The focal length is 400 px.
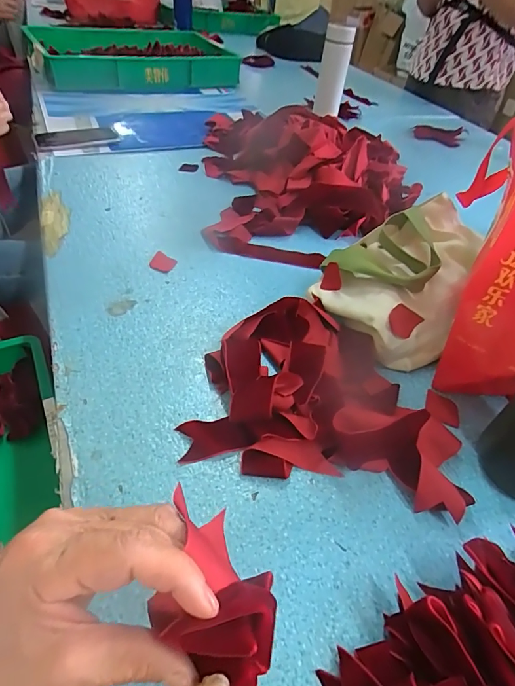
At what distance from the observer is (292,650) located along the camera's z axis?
0.27 metres

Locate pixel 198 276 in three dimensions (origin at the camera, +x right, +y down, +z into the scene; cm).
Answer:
(-8.0, -9.1, 55.4)

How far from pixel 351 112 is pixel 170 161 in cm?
58.2

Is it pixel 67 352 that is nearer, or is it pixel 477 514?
pixel 477 514

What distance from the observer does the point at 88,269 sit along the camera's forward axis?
54.5 cm

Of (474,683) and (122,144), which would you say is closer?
(474,683)

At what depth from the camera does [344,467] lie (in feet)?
1.20

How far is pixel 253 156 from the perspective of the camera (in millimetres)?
809

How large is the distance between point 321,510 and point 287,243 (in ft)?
1.41

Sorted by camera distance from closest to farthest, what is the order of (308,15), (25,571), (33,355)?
1. (25,571)
2. (33,355)
3. (308,15)

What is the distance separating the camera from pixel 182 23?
1.46 metres

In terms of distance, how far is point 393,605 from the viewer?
0.29m

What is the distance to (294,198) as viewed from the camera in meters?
0.68

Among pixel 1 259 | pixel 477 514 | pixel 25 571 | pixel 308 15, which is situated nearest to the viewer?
pixel 25 571

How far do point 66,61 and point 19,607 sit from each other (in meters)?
1.24

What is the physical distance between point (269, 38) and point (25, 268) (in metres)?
1.48

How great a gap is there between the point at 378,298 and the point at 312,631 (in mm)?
326

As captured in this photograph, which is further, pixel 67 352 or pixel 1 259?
pixel 1 259

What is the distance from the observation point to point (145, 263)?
0.57 m

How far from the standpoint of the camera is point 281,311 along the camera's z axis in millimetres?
472

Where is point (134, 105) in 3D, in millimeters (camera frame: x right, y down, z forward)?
(-317, -614, 1040)

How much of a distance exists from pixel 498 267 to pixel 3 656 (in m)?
0.42

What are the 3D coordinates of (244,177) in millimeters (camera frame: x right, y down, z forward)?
(-25, -319, 777)
